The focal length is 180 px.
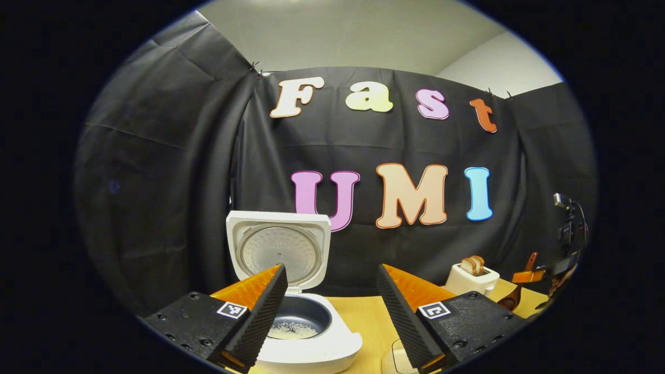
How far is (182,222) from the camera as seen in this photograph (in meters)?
0.440

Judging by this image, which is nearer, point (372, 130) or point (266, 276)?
point (266, 276)

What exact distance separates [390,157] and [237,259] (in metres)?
0.677

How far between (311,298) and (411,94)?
1022 mm

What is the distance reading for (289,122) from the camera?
820mm

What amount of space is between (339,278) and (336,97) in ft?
3.211

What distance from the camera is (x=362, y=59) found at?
83.2 centimetres

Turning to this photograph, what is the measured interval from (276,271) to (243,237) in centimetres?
26.7

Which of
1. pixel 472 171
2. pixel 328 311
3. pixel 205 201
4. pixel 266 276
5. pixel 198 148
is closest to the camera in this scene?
pixel 266 276

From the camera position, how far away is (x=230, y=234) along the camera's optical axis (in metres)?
0.333

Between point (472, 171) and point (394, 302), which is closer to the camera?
point (394, 302)

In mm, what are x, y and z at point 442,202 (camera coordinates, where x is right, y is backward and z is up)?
(474, -661, -74)

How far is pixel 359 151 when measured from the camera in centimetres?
73.1

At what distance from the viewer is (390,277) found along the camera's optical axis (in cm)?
11.5

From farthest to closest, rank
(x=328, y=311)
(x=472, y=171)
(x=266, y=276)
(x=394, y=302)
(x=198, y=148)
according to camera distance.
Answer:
1. (x=472, y=171)
2. (x=198, y=148)
3. (x=328, y=311)
4. (x=266, y=276)
5. (x=394, y=302)

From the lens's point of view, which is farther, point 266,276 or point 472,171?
point 472,171

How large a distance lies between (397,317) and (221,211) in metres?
0.772

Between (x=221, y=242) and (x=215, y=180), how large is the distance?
30.3 cm

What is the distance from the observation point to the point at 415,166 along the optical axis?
2.235 feet

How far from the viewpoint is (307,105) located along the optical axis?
816 mm

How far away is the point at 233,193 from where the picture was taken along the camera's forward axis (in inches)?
28.47

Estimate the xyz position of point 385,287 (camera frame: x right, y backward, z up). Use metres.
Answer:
(0.041, -0.113, -0.088)

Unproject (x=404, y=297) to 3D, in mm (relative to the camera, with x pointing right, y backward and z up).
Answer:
(45, -84, -79)
